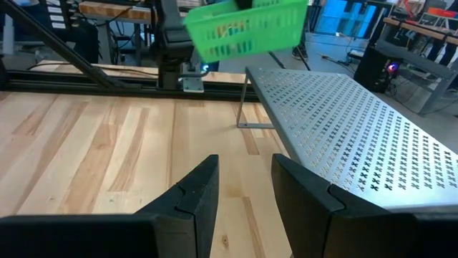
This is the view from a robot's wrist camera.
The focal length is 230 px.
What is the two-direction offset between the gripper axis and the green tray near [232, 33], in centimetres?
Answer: Go 0.5 cm left and 6.4 cm up.
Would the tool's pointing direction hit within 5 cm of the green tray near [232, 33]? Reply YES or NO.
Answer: NO
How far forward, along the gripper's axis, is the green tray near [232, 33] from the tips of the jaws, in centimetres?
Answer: About 21.0 cm, forward only.
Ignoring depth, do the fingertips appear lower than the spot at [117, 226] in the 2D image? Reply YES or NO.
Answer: NO.
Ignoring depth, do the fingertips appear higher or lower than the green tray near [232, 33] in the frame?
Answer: The fingertips are lower in the frame.
